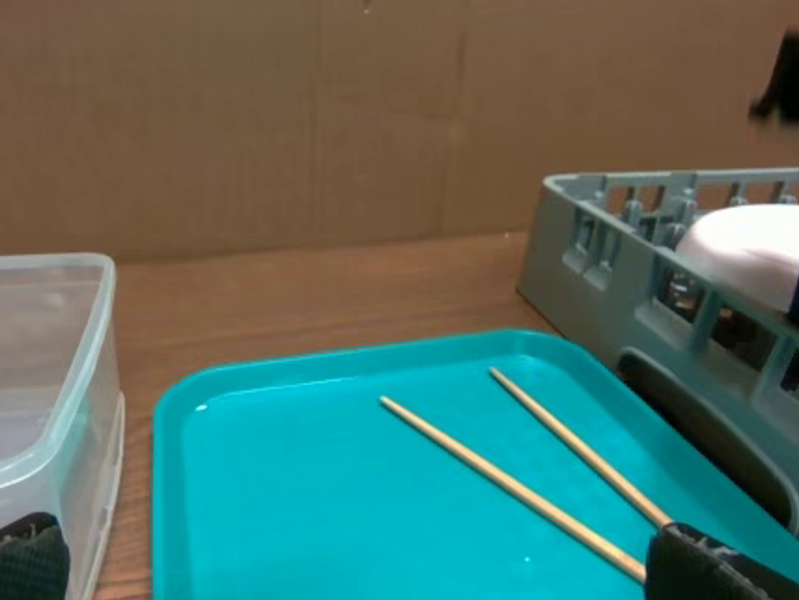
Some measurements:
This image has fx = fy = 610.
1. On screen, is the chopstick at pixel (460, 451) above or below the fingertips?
above
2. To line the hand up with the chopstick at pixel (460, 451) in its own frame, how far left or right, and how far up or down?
60 mm to the right, 152 mm down
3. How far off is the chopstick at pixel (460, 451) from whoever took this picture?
364 mm
